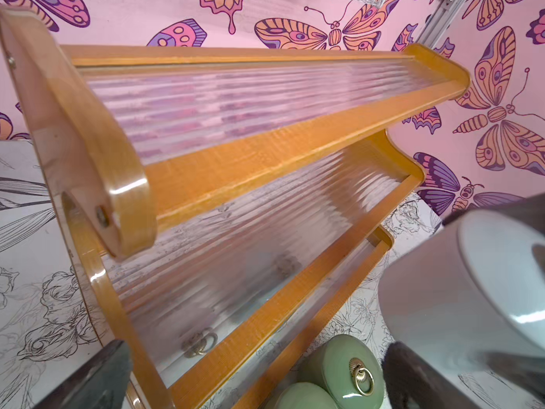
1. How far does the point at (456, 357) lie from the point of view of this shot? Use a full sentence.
The estimated depth of the point at (456, 357) from the camera is 15.0 cm.
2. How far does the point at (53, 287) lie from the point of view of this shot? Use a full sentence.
The estimated depth of the point at (53, 287) from the camera is 30.4 cm.
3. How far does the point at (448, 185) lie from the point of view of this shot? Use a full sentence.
The estimated depth of the point at (448, 185) from the camera is 75.4 cm.
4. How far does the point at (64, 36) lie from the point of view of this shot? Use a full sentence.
The estimated depth of the point at (64, 36) from the camera is 37.3 cm.
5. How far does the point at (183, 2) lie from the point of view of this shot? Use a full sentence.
The estimated depth of the point at (183, 2) from the camera is 42.2 cm.
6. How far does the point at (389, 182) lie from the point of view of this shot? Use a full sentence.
The estimated depth of the point at (389, 182) from the camera is 44.6 cm.
